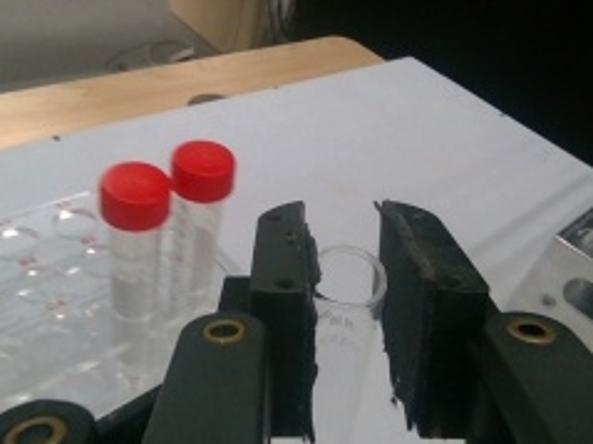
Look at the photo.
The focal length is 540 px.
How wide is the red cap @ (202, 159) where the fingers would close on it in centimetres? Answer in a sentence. To fit around the red cap @ (202, 159), the fingers should spread 1.9 cm.
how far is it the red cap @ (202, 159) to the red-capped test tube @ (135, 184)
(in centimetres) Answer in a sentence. Measured in 3D, the distance from the red cap @ (202, 159) to the red-capped test tube @ (135, 184) is 2.5 cm.
